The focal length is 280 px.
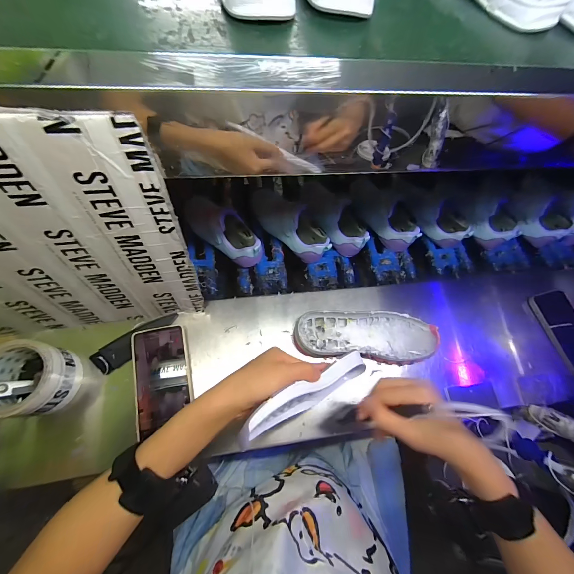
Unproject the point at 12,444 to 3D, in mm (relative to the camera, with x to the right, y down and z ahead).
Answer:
(-480, 274, 487)

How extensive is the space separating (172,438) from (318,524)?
0.215m

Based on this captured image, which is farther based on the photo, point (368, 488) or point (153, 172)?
point (368, 488)

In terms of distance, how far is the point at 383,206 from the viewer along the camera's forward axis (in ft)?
1.889

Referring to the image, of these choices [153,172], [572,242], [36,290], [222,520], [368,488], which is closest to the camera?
[153,172]

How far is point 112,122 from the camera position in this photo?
8.22 inches

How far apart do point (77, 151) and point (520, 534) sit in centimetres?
53.2

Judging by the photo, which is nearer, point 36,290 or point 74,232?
point 74,232

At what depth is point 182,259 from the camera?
1.171ft

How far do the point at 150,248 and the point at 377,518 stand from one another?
55.9 cm

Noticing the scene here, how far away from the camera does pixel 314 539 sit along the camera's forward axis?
0.326 meters

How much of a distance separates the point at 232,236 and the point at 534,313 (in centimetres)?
61.4

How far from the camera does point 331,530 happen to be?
34.7 centimetres

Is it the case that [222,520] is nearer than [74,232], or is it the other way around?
[74,232]

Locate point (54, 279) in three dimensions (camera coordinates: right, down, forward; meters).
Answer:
(-0.291, -0.010, 0.349)

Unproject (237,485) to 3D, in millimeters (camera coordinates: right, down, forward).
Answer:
(-87, 348, 488)

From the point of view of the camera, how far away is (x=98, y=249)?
317 millimetres

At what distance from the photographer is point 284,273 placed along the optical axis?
572mm

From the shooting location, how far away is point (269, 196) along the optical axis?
55.9 cm

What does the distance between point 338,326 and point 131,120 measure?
1.293ft

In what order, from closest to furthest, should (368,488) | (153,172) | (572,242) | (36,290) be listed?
(153,172) → (36,290) → (368,488) → (572,242)

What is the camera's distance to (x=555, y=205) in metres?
0.598

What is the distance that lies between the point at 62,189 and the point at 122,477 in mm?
267
